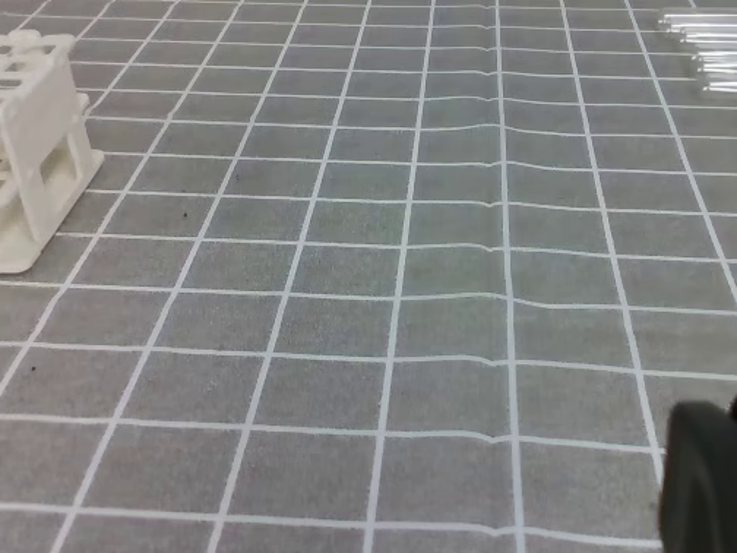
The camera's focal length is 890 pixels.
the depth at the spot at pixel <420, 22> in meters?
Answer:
0.613 m
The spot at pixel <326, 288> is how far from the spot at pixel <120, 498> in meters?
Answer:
0.124 m
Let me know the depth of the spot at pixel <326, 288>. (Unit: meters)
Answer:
0.373 m
